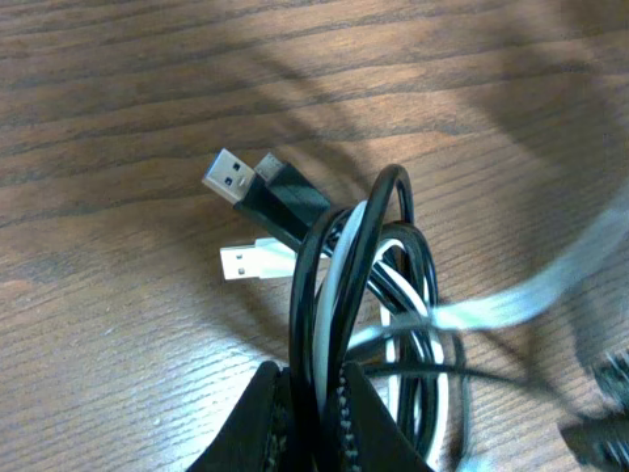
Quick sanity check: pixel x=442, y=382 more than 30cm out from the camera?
no
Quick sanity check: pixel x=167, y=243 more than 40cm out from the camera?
no
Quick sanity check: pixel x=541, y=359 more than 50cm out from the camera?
no
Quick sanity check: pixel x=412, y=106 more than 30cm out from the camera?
no
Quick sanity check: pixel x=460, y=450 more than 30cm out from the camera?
no
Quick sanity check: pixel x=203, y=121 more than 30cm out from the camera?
no
